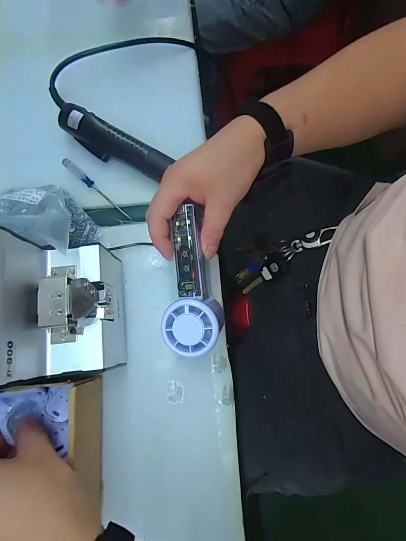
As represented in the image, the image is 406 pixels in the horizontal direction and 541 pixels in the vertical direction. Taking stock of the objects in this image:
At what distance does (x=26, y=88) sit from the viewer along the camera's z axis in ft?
1.446

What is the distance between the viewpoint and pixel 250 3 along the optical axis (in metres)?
0.627

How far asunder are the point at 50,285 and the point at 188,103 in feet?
1.058

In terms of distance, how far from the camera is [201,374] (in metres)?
0.330

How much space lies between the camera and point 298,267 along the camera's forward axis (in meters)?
0.421

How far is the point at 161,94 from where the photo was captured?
1.369 ft

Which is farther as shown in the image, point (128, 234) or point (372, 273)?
point (128, 234)

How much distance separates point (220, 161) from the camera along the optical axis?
27.0cm

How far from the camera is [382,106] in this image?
319mm

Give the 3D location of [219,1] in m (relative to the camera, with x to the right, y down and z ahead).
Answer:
(0.034, -0.568, 0.621)

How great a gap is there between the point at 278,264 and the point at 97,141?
11.76 inches

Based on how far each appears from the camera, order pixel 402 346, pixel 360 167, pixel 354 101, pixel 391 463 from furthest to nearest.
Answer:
pixel 360 167
pixel 391 463
pixel 354 101
pixel 402 346

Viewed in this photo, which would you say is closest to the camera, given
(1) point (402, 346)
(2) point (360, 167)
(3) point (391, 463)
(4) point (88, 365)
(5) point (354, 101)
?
(1) point (402, 346)

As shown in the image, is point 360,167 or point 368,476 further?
point 360,167

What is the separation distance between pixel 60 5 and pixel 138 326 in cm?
53.5

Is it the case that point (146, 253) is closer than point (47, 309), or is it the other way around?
point (47, 309)

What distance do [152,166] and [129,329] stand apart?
0.201 meters

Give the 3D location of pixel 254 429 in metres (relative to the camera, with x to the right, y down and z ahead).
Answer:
(0.070, 0.215, 0.393)

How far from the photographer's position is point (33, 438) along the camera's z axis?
0.821 feet

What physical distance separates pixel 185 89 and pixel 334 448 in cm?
52.7

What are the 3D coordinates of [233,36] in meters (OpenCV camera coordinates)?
(0.071, -0.543, 0.679)

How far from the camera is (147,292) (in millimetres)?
360

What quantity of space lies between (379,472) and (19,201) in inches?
20.52
